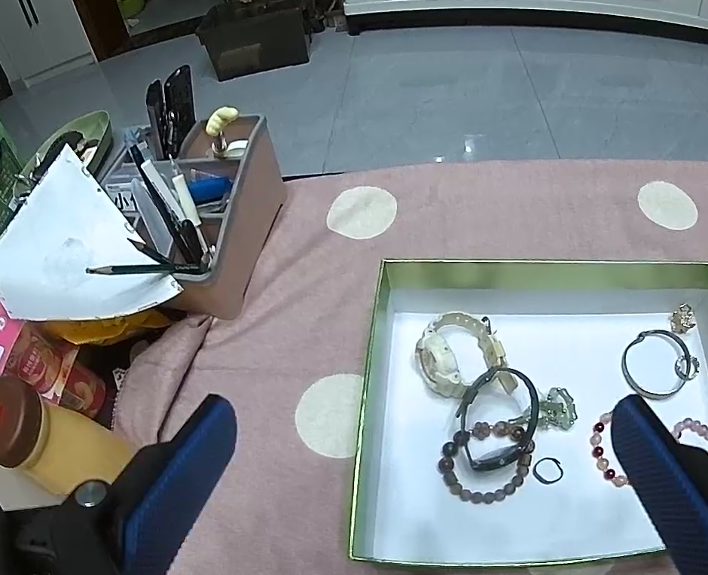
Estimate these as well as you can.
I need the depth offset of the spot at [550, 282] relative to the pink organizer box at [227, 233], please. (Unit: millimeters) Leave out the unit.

-56

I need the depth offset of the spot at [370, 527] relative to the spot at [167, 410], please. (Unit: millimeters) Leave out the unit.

-87

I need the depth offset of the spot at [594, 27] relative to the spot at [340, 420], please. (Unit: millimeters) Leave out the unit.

1091

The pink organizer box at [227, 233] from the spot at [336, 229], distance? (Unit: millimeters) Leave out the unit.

117

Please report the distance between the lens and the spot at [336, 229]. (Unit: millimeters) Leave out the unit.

451

